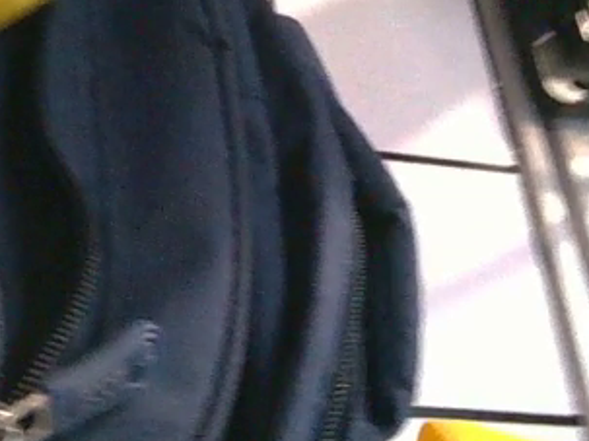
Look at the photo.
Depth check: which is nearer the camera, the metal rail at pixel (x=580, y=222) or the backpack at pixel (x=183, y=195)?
The backpack sits closer.

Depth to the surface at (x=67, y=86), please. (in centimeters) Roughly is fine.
18 centimeters, roughly.

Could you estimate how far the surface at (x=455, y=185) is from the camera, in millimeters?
315 millimeters.

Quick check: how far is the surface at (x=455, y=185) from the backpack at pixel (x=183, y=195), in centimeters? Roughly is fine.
Best guess: 17 centimeters.

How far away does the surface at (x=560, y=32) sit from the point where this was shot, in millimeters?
It's about 363 millimeters away.

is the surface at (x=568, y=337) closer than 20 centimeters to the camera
No

